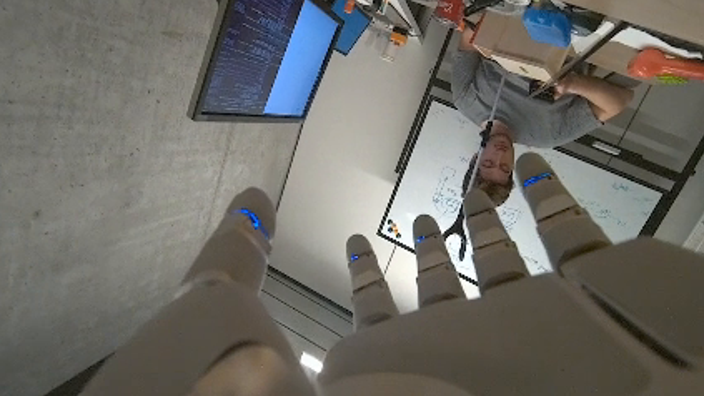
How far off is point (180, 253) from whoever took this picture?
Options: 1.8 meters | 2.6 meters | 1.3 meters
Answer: 1.8 meters
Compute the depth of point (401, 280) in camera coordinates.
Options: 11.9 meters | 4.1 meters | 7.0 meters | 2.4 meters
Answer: 2.4 meters
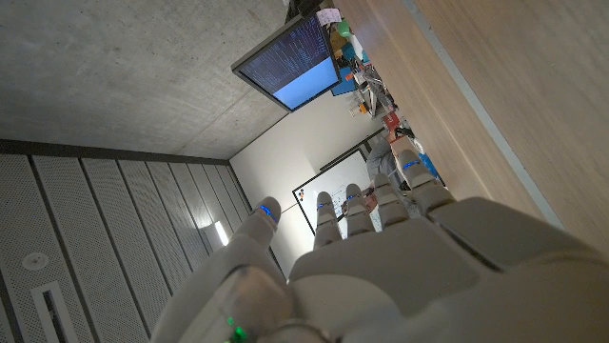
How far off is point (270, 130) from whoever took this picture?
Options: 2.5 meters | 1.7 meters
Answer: 2.5 meters
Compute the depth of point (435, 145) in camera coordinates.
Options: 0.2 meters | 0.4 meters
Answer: 0.4 meters
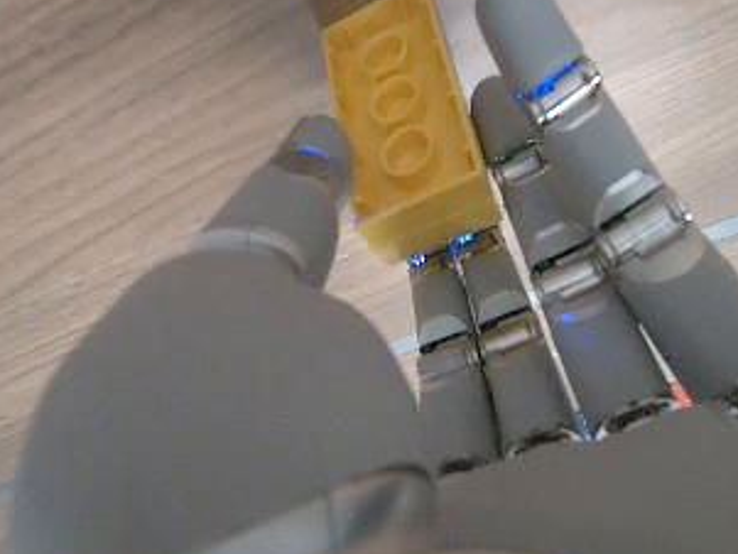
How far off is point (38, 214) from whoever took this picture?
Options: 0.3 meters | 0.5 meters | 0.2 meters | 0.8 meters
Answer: 0.2 meters
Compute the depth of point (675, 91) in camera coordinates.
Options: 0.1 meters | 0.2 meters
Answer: 0.2 meters
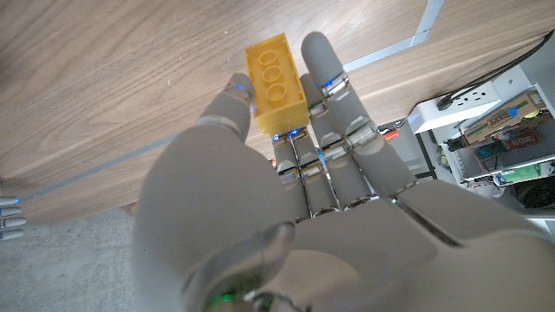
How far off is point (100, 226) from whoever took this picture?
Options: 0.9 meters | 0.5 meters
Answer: 0.9 meters
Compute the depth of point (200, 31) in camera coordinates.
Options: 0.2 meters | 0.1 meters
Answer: 0.2 meters
